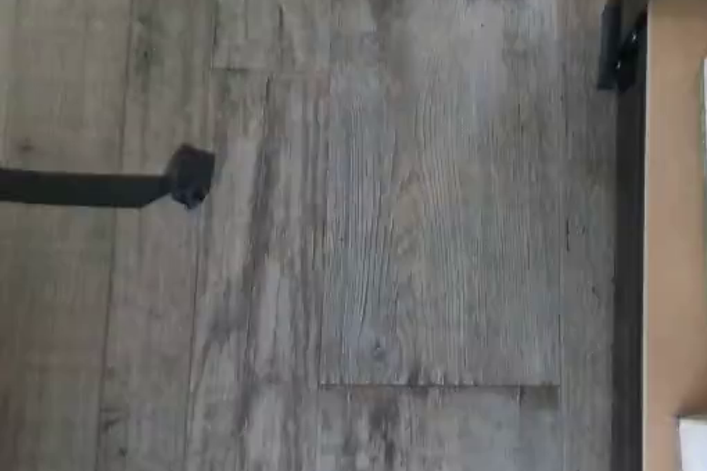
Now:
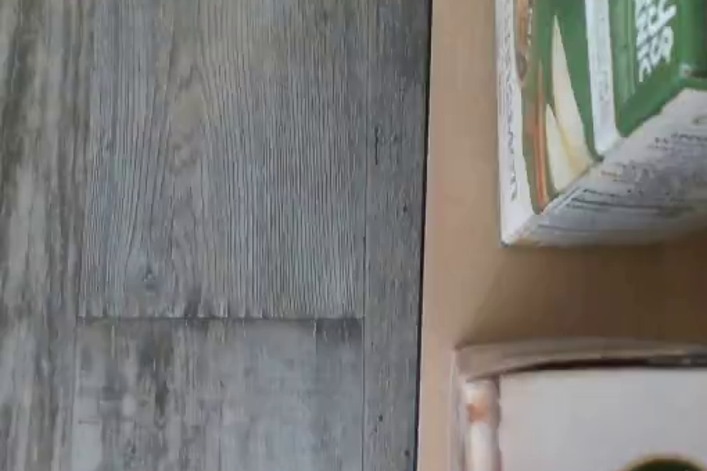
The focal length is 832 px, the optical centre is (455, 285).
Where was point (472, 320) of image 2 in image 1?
[689, 393]
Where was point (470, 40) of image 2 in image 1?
[680, 158]
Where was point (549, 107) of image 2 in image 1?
out of view
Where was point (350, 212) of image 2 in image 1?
[546, 294]
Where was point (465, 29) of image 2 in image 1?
[675, 149]
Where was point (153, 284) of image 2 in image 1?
[381, 356]
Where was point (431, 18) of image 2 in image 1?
[646, 139]
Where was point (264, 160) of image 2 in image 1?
[472, 249]
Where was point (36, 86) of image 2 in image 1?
[281, 187]
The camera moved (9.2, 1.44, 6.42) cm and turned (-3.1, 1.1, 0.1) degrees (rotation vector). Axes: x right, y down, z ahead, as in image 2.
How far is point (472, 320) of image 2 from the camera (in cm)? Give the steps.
In image 1: (689, 393)
Lens distortion: small
With the camera's turn undone = (689, 393) rotated by (3.1, -1.1, -0.1) degrees = (671, 347)
Disparity in x = 671 - 472 = 199 px
Pixels from centre = 671 - 455 = 216 px
Depth = (focal length * move right - pixels from centre * move ahead) / disparity = (832 * 9.2 - 216 * 6.42) / 199 = (7654.4 - 1386.72) / 199 = 6267.68 / 199 = 31.5 cm
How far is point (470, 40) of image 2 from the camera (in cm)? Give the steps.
In image 1: (680, 158)
Lens distortion: small
With the camera's turn undone = (680, 158) rotated by (3.1, -1.1, -0.1) degrees = (665, 112)
Disparity in x = 665 - 470 = 195 px
Pixels from centre = 665 - 455 = 210 px
Depth = (focal length * move right - pixels from centre * move ahead) / disparity = (832 * 9.2 - 210 * 6.42) / 195 = (7654.4 - 1348.2) / 195 = 6306.2 / 195 = 32.3 cm
